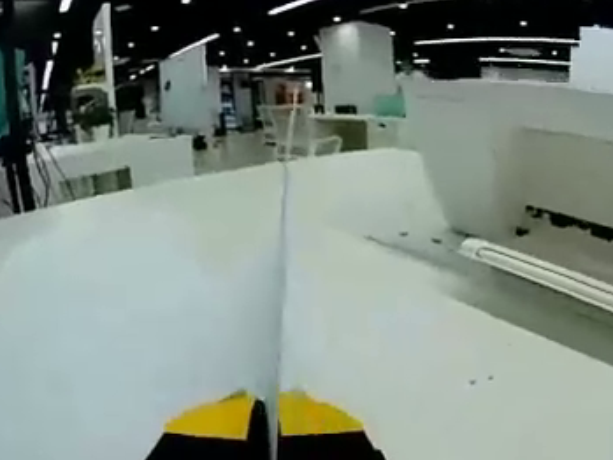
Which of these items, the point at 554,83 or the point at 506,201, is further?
the point at 506,201

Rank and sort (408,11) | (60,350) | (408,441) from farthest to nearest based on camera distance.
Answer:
(408,11) > (60,350) > (408,441)

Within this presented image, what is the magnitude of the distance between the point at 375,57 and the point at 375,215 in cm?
549.3

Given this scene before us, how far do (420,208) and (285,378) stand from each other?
1.072 ft

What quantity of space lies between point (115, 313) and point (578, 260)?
0.361m

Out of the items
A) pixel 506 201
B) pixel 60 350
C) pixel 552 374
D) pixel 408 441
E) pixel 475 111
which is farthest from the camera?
pixel 506 201

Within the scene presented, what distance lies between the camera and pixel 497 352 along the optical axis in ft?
0.589

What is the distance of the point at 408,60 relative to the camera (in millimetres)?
5116

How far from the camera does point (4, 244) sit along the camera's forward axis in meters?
0.349

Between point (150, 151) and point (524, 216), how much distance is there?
1.910 metres

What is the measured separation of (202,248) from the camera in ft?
1.113

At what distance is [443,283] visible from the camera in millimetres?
260

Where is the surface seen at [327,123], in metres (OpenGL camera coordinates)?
(0.230, 1.088, -3.686)

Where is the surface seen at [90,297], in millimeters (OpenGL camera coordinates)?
(-162, -52, -242)

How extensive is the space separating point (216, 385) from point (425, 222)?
0.300 meters

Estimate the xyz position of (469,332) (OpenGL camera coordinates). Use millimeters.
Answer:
(98, -60, -199)

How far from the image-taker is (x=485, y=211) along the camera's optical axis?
1.013 ft

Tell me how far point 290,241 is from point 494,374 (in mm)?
228

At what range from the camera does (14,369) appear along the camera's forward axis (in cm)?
15.3

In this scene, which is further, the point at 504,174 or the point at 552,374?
the point at 504,174

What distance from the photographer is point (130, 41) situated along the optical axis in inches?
178.74

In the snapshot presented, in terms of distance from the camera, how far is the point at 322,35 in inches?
196.01

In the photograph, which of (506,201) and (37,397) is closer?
(37,397)
